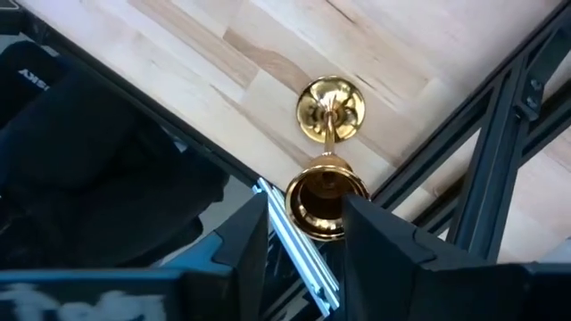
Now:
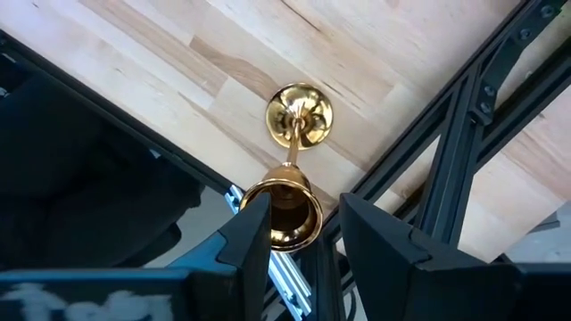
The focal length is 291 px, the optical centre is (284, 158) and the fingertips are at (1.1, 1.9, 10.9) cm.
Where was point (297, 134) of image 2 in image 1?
[330, 126]
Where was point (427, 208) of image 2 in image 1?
[468, 203]
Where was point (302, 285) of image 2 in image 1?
[329, 279]
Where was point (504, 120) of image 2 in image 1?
[550, 116]
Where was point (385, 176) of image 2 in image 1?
[417, 172]
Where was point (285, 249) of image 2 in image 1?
[330, 237]
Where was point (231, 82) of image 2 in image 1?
[263, 75]
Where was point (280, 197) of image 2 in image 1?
[322, 187]
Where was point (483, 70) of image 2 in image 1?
[529, 63]
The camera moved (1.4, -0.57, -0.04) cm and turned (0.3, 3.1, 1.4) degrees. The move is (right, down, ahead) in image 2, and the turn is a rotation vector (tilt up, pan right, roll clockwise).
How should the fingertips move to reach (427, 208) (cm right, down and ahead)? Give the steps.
In image 1: (468, 203)
Lens distortion: small
With the camera's turn undone = (468, 203) rotated by (-0.3, -3.1, -1.4) degrees = (448, 199)
Disparity in x = 448 - 427 = 21 px
Pixels from centre = 448 - 284 = 164 px
Depth = (focal length × move right - pixels from centre × move ahead) / disparity = (291 × 1.4 - 164 × (-0.04)) / 21 = (407.4 - (-6.56)) / 21 = 413.96 / 21 = 19.7 cm
Right of the camera = (x - centre x) × depth / focal length = (427 - 284) × 19.7 / 291 = 9.7 cm
Down from the camera = (y - centre y) × depth / focal length = (208 - 158) × 19.7 / 291 = 3.4 cm
Offset = (right, down, depth) - fingertips = (9.7, 3.4, 19.7) - (1.1, 1.9, 10.9) = (8.6, 1.5, 8.8) cm
If I closed now, would that point be between the fingertips? no
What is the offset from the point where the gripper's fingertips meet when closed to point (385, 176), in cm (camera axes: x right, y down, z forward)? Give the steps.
In image 1: (417, 172)
Lens distortion: small
With the camera's turn undone = (417, 172) rotated by (-0.3, -3.1, -1.4) degrees = (399, 170)
Disparity in x = 399 - 385 = 14 px
Pixels from centre = 399 - 284 = 115 px
Depth = (focal length × move right - pixels from centre × move ahead) / disparity = (291 × 1.4 - 115 × (-0.04)) / 14 = (407.4 - (-4.6)) / 14 = 412 / 14 = 29.4 cm
Right of the camera = (x - centre x) × depth / focal length = (385 - 284) × 29.4 / 291 = 10.2 cm
Down from the camera = (y - centre y) × depth / focal length = (176 - 158) × 29.4 / 291 = 1.8 cm
Offset = (right, down, depth) - fingertips = (10.2, 1.8, 29.4) - (1.1, 1.9, 10.9) = (9.1, -0.1, 18.5) cm
If I closed now, would that point be between the fingertips? no
